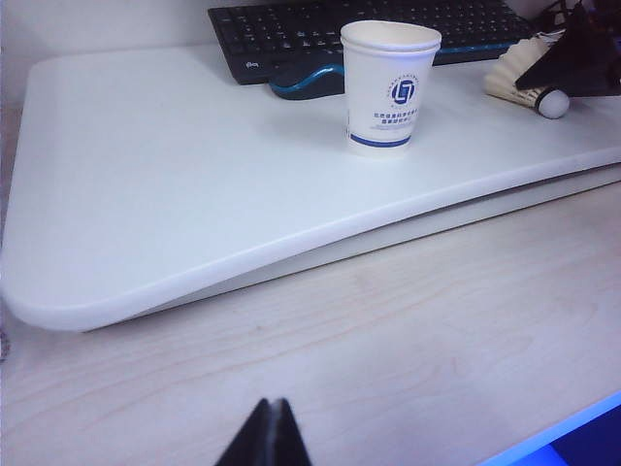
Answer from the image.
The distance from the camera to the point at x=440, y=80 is 50.9 cm.
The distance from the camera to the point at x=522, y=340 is 28.4 cm.
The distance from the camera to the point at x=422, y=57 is 30.1 cm.
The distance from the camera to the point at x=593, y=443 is 22.5 cm.
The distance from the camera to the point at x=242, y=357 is 26.5 cm.
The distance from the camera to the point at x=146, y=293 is 23.2 cm.
